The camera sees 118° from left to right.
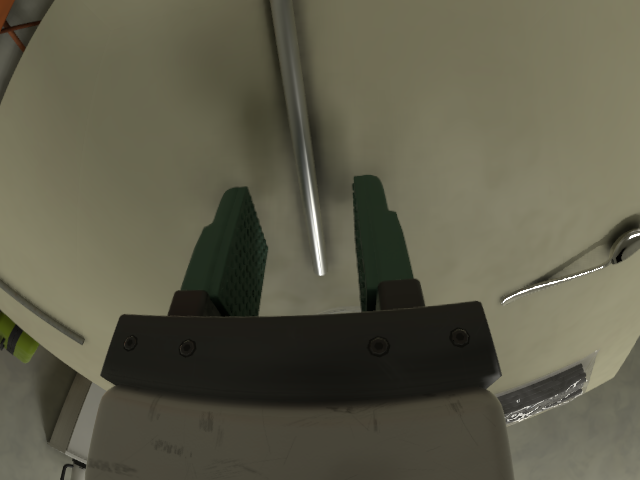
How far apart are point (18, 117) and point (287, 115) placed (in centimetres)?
16.7

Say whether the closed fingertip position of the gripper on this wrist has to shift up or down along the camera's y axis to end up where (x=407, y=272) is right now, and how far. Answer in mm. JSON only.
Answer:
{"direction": "down", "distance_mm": 19}

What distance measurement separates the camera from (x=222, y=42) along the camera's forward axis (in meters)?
0.10

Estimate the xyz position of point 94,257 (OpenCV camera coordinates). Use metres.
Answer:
(-0.159, 0.012, 0.178)

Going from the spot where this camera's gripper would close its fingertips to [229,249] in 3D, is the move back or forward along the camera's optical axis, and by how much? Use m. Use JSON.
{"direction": "back", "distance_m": 0.035}

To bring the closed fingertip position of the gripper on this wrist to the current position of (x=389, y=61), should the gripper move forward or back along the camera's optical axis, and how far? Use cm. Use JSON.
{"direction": "back", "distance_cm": 2.4}

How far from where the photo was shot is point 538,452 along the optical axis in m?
1.46

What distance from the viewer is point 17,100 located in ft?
0.34

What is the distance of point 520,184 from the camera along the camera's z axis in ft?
0.45

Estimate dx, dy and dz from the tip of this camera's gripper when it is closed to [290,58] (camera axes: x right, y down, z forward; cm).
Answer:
(-0.5, -5.7, -3.0)

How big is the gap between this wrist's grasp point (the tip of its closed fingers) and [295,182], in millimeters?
21

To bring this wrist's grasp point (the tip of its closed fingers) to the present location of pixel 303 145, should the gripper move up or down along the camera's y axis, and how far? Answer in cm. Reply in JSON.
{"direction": "up", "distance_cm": 2.8}

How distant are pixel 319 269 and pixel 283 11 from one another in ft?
0.41

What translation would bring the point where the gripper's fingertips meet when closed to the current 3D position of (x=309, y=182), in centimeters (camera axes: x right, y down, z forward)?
(0.1, -1.5, 0.3)

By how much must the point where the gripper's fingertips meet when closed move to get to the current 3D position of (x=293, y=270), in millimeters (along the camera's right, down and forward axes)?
(-9, 28, 47)

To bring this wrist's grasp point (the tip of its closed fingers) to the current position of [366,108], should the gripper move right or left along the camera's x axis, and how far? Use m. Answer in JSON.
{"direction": "right", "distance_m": 0.025}

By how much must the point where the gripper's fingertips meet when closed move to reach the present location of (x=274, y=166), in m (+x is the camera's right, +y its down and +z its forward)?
(-0.015, -0.023, 0.007)

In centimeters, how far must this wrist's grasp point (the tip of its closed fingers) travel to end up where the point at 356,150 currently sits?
3.6

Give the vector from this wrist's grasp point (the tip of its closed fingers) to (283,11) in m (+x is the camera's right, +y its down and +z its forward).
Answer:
(-0.007, -0.071, -0.042)

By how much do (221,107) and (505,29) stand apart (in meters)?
0.13
